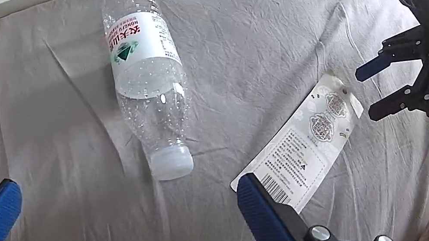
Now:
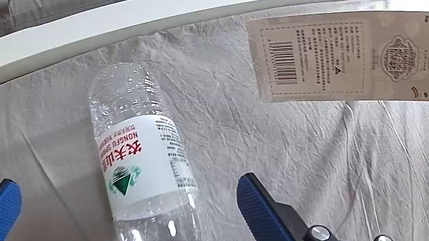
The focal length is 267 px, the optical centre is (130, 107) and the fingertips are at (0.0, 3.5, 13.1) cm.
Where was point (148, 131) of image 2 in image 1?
[146, 21]
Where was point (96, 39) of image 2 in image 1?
out of view
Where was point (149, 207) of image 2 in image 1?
[143, 68]
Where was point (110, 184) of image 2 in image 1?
[115, 57]
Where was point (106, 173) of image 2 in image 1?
[112, 51]
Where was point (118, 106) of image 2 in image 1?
[125, 12]
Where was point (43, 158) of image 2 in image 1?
[61, 58]
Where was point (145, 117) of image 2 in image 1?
[144, 13]
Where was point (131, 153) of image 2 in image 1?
[132, 33]
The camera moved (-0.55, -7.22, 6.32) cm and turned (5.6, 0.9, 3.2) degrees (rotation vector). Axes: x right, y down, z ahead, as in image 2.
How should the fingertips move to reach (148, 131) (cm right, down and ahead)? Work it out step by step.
In image 1: (146, 21)
Lens distortion: small
With the camera's turn undone = (146, 21) rotated by (-5.6, -0.9, -3.2) degrees = (137, 48)
Disparity in y = 48 - 131 = -83 px
Pixels from centre = 48 - 107 = -59 px
Depth = (focal length · move down - pixels from centre · move ahead) / disparity = (267 · (-7.22) - (-59) · 6.32) / (-83) = (-1927.74 - (-372.88)) / (-83) = -1554.86 / (-83) = 18.7 cm
Right of the camera = (x - centre x) · depth / focal length = (148 - 130) · 18.7 / 267 = 1.3 cm
Down from the camera = (y - centre y) · depth / focal length = (131 - 107) · 18.7 / 267 = 1.7 cm
From the fingertips = (right, down, depth) - fingertips = (1.3, 1.7, 18.7) - (0.0, 3.5, 13.1) = (1.3, -1.8, 5.6) cm
Between the fingers? no
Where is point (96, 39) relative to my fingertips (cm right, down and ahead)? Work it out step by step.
In image 1: out of view, so can't triangulate
Depth by eye ≈ 30.5 cm
Right of the camera ≈ -3.9 cm
Down from the camera ≈ -8.0 cm
From the fingertips = (right, down, depth) - fingertips = (-3.9, -8.0, 30.5) - (0.0, 3.5, 13.1) = (-3.9, -11.5, 17.4) cm
Between the fingers? no
